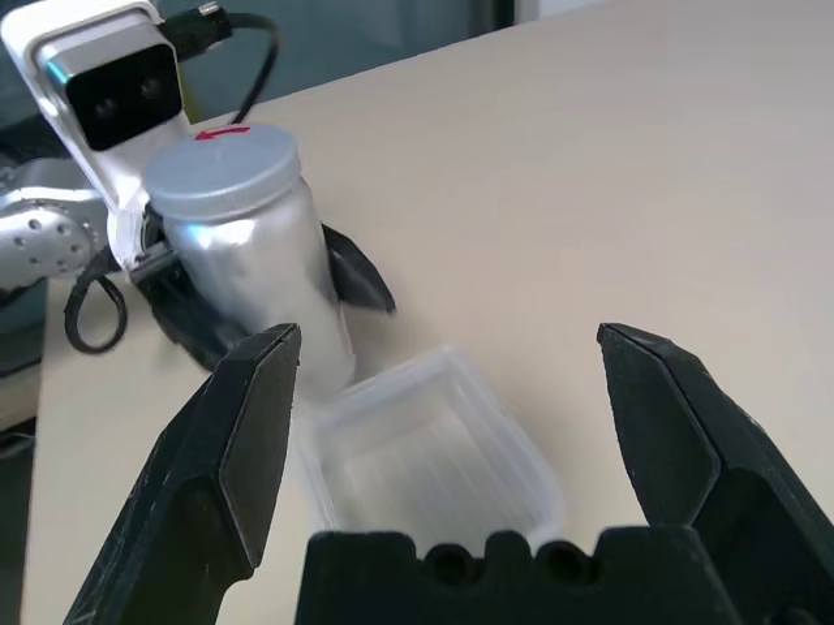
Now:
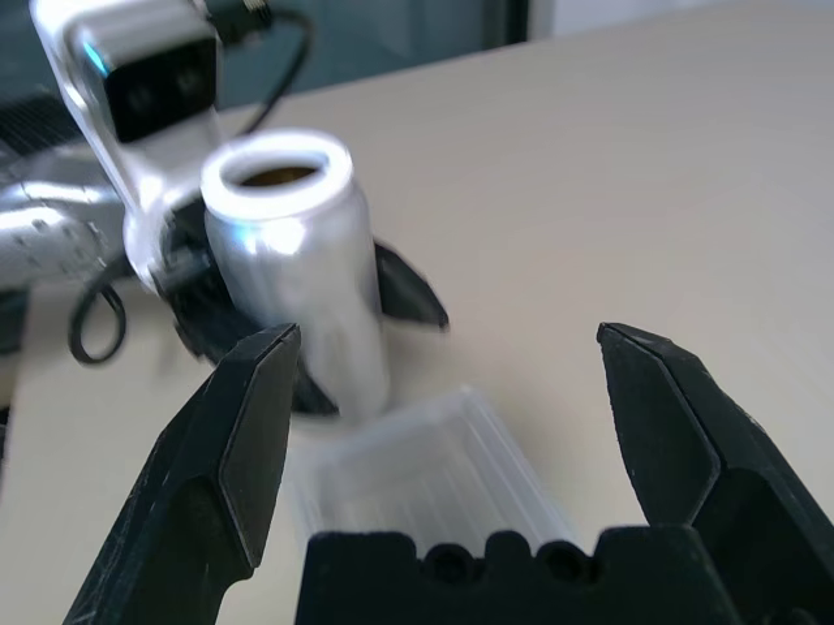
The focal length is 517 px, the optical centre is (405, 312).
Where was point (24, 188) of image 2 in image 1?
[20, 192]
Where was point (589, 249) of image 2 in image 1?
[567, 220]
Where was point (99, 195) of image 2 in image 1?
[88, 195]
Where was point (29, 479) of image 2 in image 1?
[47, 464]
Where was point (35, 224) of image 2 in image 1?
[31, 224]
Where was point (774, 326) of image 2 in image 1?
[744, 280]
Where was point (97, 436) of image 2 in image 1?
[106, 423]
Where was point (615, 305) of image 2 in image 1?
[591, 271]
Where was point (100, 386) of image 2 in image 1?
[108, 377]
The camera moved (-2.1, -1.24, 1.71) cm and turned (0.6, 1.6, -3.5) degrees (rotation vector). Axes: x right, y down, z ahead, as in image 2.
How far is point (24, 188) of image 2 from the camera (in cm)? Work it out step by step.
Same point in image 1: (20, 192)
Lens distortion: small
Corrected for the turn = (20, 192) rotated by (-0.6, -1.6, 3.5) degrees = (6, 171)
Disparity in x = 6 - 24 = -18 px
Pixels from centre = 6 - 405 = -399 px
Depth = (focal length * move right - pixels from centre * move ahead) / disparity = (517 * (-2.1) - (-399) * 1.71) / (-18) = (-1085.7 - (-682.29)) / (-18) = -403.41 / (-18) = 22.4 cm
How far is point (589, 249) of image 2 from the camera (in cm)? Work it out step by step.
Same point in image 1: (567, 220)
Lens distortion: small
Corrected for the turn = (567, 220) rotated by (-0.6, -1.6, 3.5) degrees = (556, 236)
Disparity in x = 556 - 589 = -33 px
Pixels from centre = 556 - 405 = 151 px
Depth = (focal length * move right - pixels from centre * move ahead) / disparity = (517 * (-2.1) - 151 * 1.71) / (-33) = (-1085.7 - 258.21) / (-33) = -1343.91 / (-33) = 40.7 cm
